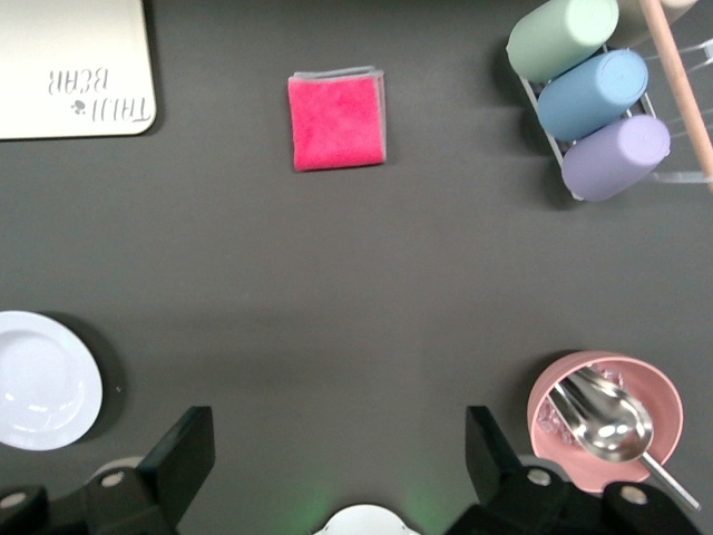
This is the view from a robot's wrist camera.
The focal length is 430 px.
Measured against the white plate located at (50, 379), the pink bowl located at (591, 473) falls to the right in the image.
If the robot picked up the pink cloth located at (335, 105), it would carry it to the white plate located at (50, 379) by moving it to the left in the frame.
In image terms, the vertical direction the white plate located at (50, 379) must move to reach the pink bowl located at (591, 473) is down.
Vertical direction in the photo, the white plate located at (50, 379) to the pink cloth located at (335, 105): up.
